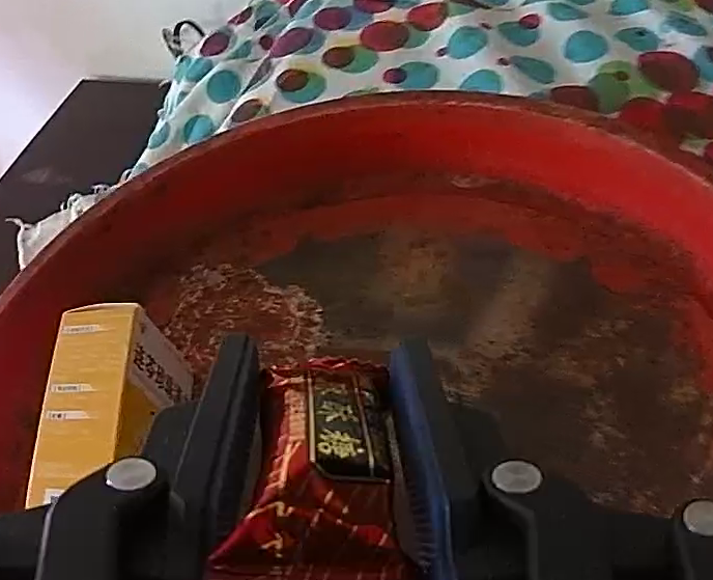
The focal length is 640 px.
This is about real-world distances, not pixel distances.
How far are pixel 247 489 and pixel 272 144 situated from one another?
0.191 meters

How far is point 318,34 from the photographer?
0.342 metres

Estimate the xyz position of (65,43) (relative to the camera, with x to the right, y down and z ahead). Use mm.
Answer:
(-325, -266, 617)

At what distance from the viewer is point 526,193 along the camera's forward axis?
0.252m

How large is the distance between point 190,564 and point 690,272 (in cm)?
21.2

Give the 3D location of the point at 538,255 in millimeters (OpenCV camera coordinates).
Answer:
(70, -12, 238)

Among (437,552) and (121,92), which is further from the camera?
(121,92)

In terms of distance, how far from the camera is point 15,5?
0.590 metres

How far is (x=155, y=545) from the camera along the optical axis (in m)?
0.069

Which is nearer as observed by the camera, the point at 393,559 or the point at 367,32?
the point at 393,559

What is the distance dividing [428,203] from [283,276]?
0.067m

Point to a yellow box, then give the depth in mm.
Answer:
(90, 402), 179 mm

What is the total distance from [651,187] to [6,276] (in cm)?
49.4

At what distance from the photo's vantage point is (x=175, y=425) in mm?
87

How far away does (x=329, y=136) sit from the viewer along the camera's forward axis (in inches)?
10.08

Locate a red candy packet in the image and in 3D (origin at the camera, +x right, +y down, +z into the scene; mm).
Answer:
(323,490), at (-4, 26, 80)

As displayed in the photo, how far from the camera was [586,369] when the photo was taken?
21.1cm

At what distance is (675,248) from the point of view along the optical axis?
0.728ft

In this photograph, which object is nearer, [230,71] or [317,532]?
[317,532]
